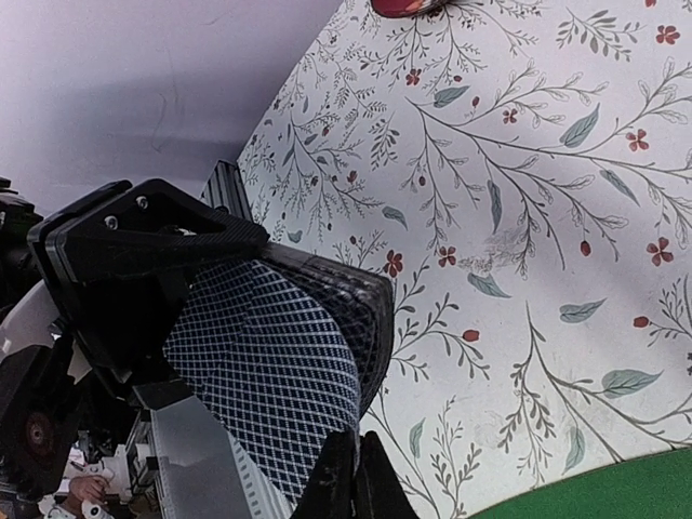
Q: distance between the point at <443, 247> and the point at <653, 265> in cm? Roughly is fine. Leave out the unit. 13
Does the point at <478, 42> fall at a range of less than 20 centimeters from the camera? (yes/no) no
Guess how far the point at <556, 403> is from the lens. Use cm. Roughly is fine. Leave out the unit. 16
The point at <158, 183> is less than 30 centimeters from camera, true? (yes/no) yes
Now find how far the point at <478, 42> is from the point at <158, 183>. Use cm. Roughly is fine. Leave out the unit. 25
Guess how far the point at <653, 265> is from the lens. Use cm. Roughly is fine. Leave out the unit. 14
